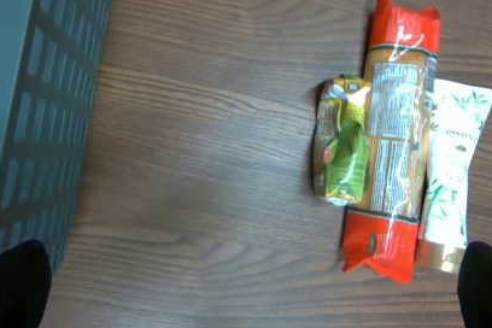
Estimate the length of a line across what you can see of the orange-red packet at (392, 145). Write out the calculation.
Real size ~ 28.0 cm
Endpoints: (376, 270), (410, 10)
Apparent size = sqrt((410 - 376)**2 + (270 - 10)**2) = 262 px
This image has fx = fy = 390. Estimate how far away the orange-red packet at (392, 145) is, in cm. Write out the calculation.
Distance from the camera = focal length * real size / apparent size = 390 * 28.0 / 262 = 41.7 cm
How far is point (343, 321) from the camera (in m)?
0.430
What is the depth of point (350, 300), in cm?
43.2
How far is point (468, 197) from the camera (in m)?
0.456
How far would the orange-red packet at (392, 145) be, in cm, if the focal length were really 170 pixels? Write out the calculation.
Distance from the camera = focal length * real size / apparent size = 170 * 28.0 / 262 = 18.2 cm
